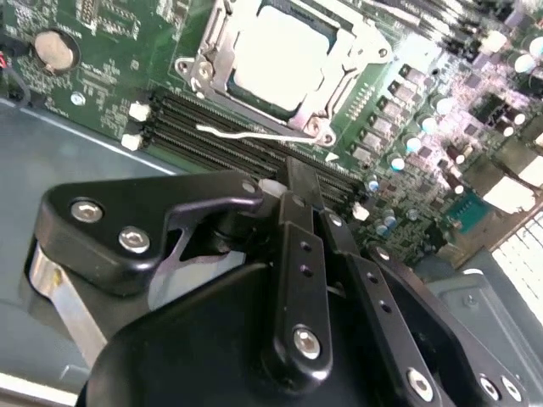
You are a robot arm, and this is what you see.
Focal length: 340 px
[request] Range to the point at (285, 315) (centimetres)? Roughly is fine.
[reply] 7 cm.
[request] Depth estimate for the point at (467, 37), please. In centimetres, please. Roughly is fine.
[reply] 17 cm.
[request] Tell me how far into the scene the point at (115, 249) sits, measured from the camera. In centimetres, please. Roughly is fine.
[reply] 7 cm.
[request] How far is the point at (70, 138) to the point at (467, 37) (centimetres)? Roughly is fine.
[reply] 23 cm.
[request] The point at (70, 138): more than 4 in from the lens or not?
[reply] Yes.
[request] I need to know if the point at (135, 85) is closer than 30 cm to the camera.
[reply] Yes.
